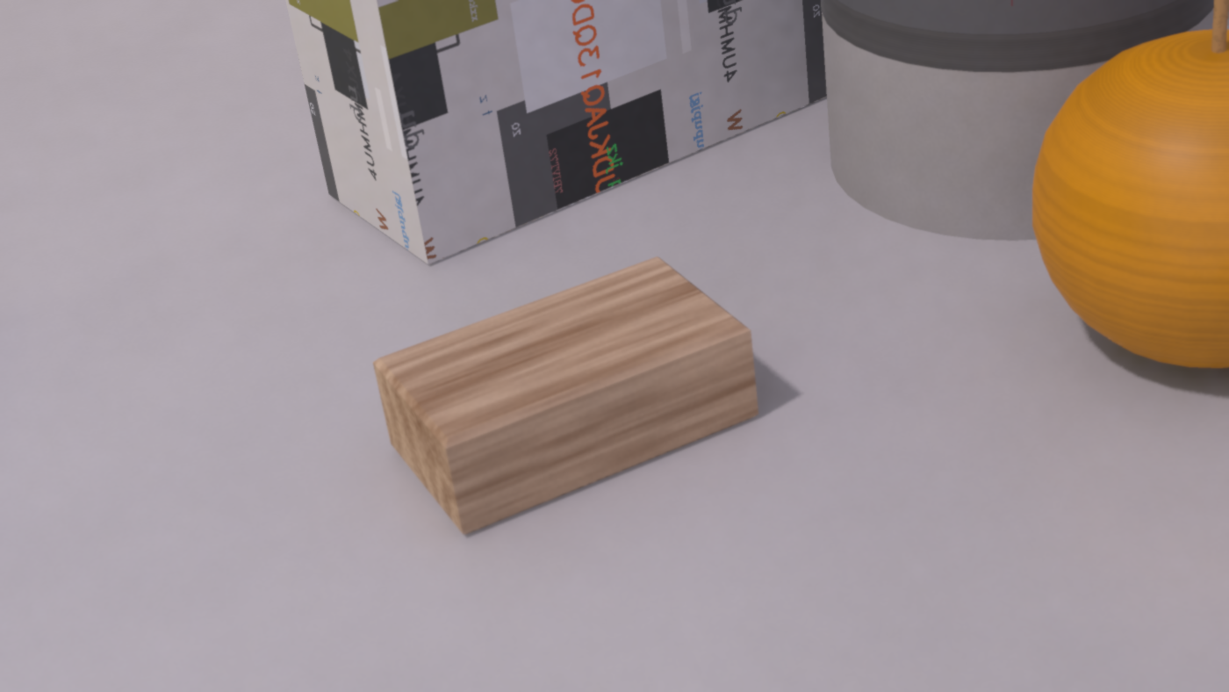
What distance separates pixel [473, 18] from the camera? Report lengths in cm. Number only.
40.5
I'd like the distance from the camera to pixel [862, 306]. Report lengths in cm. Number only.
38.8
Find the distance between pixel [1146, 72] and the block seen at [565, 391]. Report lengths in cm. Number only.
11.9
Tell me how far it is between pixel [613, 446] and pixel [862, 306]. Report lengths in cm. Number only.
7.4
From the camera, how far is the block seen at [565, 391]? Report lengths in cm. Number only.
33.4
